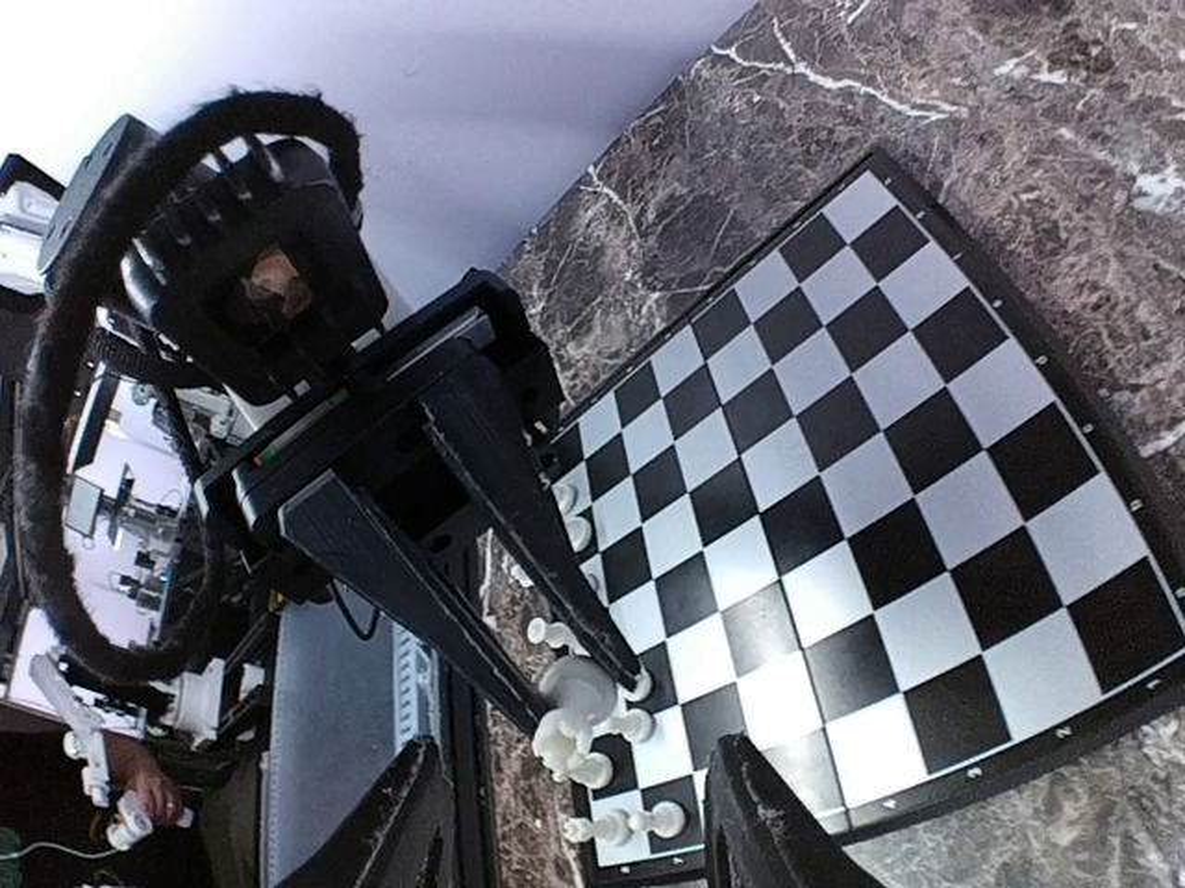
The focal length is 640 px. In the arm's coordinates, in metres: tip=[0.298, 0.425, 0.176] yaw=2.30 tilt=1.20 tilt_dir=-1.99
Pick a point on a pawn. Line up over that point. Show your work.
Pawn: pixel (663, 822)
Going straight down, the gripper lands at: (896, 758)
Error right in the picture: about -0.099 m
Error up in the picture: about -0.015 m
Picture right, in the arm's axes = (cos(yaw), sin(yaw)) = (cos(2.30), sin(2.30)) = (-0.666, 0.746)
Picture up, in the arm's axes = (-sin(yaw), cos(yaw)) = (-0.746, -0.666)
Move = error right * picture right + error up * picture up = -0.099 * (-0.666, 0.746) + (-0.015) * (-0.746, -0.666) = (0.077, -0.064) m
New position = tip + move = (0.298, 0.425) + (0.077, -0.064) = (0.375, 0.361) m
Length of the move = sqrt(0.077^2 + (-0.064)^2) = 0.100 m
Lined up before moving (within 0.02 m)? 0.100 >= 0.02, so no
